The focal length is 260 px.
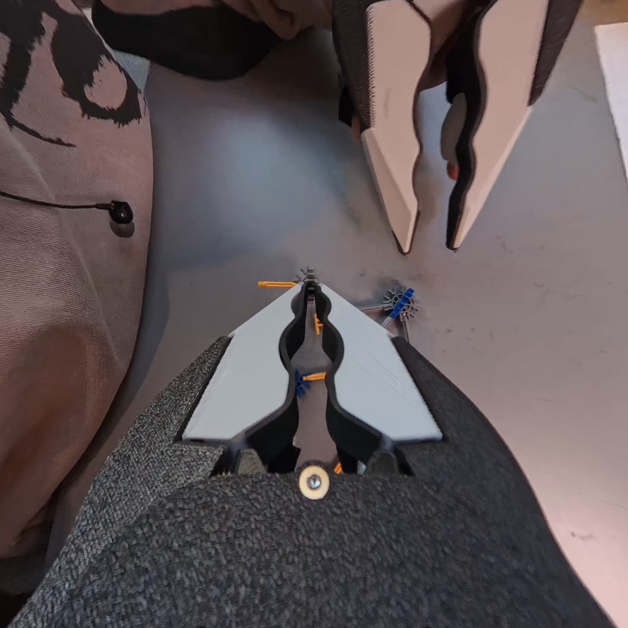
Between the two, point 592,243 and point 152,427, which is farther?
point 592,243

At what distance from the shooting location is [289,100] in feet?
0.68

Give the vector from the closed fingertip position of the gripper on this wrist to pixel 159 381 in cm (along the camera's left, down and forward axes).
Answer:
(10.5, 6.1, 2.7)

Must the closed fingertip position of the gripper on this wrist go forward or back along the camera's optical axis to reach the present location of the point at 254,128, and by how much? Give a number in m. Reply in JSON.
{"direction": "forward", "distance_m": 0.053}

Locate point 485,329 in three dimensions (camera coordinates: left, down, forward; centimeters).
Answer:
(-10.7, 1.0, 16.4)

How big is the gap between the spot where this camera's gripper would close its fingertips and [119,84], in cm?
18.5

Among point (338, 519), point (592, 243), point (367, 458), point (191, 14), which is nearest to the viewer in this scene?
point (338, 519)

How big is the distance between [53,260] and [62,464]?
0.12m

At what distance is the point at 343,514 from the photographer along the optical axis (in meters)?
0.05

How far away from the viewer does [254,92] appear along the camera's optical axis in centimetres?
21.1

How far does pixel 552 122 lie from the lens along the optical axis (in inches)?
7.16

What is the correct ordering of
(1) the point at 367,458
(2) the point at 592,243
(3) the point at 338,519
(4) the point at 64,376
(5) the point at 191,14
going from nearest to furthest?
(3) the point at 338,519, (1) the point at 367,458, (4) the point at 64,376, (2) the point at 592,243, (5) the point at 191,14

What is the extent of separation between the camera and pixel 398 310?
0.16m

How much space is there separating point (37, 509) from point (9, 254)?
0.492 feet

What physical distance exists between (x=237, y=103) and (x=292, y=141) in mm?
59

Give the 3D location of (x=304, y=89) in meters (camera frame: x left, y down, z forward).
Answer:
(0.008, -0.176, 0.207)

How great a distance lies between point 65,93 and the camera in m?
0.15

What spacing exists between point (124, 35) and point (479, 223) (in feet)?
1.07

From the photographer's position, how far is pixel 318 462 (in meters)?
0.16

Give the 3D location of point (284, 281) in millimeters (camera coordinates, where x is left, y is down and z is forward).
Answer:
(20, -23, 183)

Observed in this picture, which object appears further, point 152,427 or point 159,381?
point 159,381

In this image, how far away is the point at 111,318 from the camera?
0.16 meters

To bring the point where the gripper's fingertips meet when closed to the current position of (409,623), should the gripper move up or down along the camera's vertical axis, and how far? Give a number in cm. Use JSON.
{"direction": "down", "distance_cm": 5.8}

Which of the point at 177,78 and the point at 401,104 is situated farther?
the point at 177,78

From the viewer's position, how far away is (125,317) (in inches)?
6.72

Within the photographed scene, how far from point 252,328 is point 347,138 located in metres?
0.17

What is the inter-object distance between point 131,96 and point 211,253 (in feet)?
0.38
